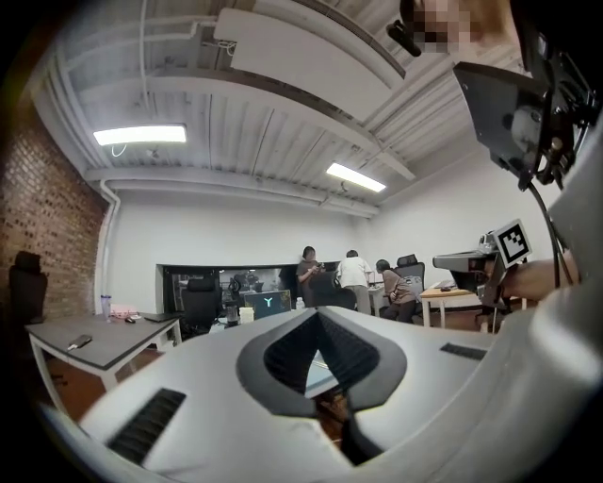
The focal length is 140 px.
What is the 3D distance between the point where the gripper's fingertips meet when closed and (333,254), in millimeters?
2901

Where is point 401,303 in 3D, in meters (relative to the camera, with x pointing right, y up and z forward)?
(1.131, -0.733, 1.382)

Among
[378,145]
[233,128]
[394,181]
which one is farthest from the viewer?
[394,181]

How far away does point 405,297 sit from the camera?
140.0cm

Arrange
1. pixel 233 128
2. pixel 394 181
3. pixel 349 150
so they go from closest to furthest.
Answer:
1. pixel 233 128
2. pixel 349 150
3. pixel 394 181

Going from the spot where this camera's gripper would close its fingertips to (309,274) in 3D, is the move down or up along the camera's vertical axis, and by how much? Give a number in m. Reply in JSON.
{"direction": "down", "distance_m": 0.498}

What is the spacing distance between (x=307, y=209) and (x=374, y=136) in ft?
5.79

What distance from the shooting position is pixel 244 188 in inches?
68.82

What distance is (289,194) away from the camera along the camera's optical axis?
2.08m

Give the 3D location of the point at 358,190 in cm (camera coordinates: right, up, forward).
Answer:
(114.4, 106.0, 280.7)

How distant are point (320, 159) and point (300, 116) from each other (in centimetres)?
99.0

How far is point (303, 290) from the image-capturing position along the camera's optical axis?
2.22 metres

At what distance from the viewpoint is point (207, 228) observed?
1.92m

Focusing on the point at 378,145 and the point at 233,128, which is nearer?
the point at 233,128

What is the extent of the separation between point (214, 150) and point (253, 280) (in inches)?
80.44

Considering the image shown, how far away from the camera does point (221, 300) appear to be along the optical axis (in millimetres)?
1934

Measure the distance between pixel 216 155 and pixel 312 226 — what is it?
2.06 metres

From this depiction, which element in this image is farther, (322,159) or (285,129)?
(322,159)

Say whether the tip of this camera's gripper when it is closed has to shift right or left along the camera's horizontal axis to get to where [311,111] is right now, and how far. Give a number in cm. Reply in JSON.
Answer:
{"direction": "right", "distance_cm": 5.9}

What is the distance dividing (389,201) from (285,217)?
2244mm

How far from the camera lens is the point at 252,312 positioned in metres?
0.75

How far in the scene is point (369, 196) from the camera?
308.8cm

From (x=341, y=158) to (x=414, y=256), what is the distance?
6.121 feet

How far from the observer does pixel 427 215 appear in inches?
82.66

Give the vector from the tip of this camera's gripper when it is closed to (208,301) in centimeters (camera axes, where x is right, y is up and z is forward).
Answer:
(-122.3, -72.6, 141.9)

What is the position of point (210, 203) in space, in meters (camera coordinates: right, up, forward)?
(-1.500, 0.592, 2.002)
